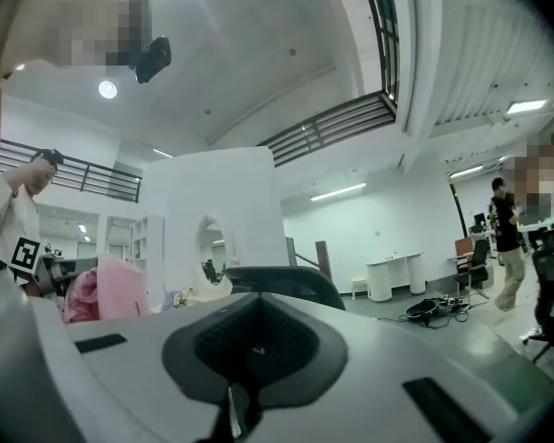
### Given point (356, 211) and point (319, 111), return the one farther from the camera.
point (319, 111)

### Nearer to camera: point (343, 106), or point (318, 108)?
point (343, 106)

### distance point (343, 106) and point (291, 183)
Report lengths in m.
1.95

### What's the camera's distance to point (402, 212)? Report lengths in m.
2.89

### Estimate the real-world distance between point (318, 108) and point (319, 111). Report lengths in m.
0.14

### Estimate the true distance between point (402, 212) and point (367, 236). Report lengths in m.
0.95

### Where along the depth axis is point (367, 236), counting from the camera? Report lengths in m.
3.20

